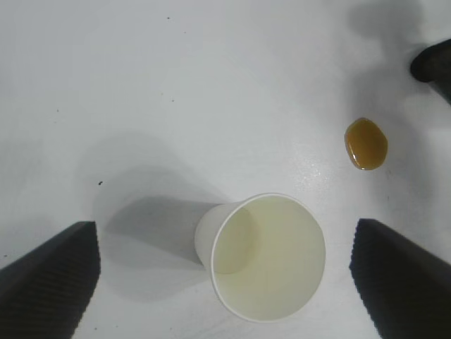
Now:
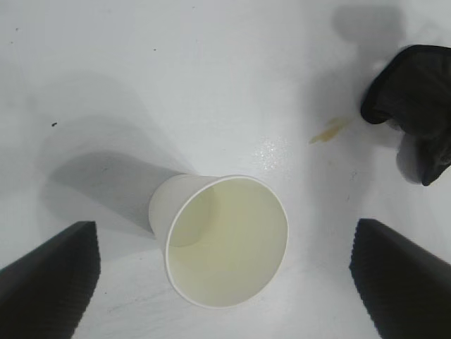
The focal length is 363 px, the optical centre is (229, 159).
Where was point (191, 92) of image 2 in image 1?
[212, 130]
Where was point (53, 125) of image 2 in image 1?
[99, 184]
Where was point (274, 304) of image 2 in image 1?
[336, 318]
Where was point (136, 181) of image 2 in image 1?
[179, 219]
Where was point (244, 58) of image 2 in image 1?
[255, 89]
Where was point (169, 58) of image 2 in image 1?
[187, 105]
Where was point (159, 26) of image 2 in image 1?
[173, 79]
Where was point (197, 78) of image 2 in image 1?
[215, 116]
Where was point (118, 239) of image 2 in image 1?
[173, 275]
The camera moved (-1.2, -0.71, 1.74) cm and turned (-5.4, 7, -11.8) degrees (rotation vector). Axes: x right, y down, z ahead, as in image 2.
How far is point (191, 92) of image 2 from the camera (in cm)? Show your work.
In image 1: (212, 130)
Lens distortion: small
Without the rotation = (212, 130) rotated by (5.4, -7, 11.8) degrees = (177, 87)
Shift in x = 177 - 191 = -14 px
Pixels from centre = 177 - 229 = -52 px
Depth = (focal length * move right - pixels from centre * move ahead) / shift = (363 * (-1.2) - (-52) * 1.74) / (-14) = (-435.6 - (-90.48)) / (-14) = -345.12 / (-14) = 24.7 cm
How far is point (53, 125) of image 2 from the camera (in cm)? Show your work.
In image 1: (99, 184)
Lens distortion: small
Without the rotation = (99, 184) rotated by (5.4, -7, 11.8) degrees = (47, 117)
Shift in y = 117 - 125 = -8 px, too small to triangulate
Depth by eye ≈ 21.3 cm
